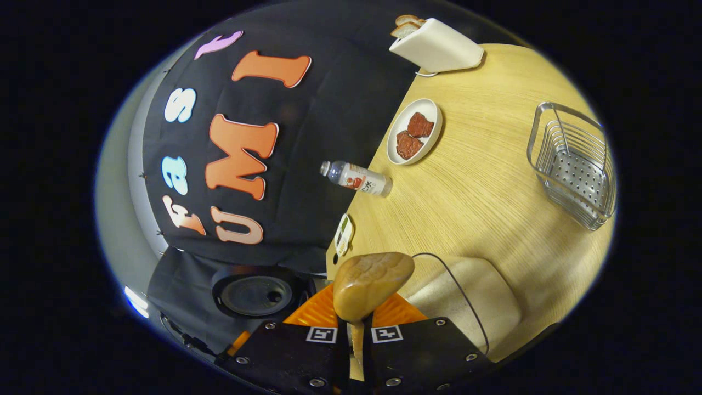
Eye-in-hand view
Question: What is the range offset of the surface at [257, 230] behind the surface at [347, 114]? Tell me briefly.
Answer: Around 25.5 cm deeper.

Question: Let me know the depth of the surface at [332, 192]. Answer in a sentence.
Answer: It's about 77.9 cm away.

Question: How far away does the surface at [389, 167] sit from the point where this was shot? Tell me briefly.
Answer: Close to 50.7 cm.

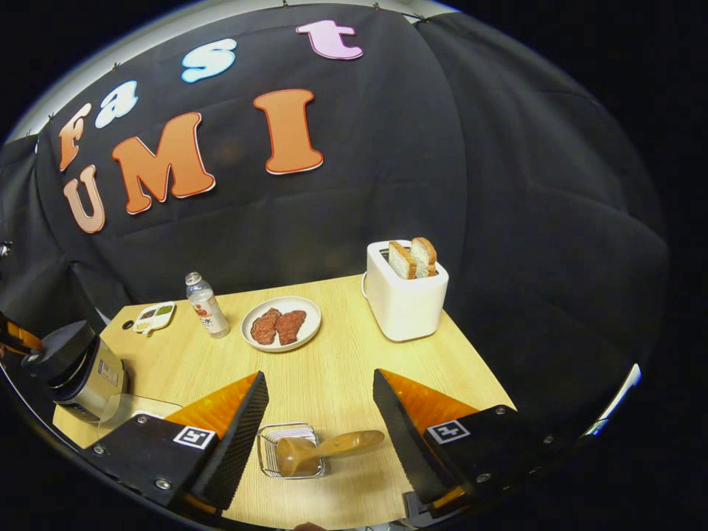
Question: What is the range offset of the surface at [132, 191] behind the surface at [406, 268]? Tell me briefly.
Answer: Around 6.3 cm deeper.

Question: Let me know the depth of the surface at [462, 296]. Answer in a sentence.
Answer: It's about 84.1 cm away.

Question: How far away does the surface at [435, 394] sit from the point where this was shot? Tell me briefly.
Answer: Close to 10.3 cm.

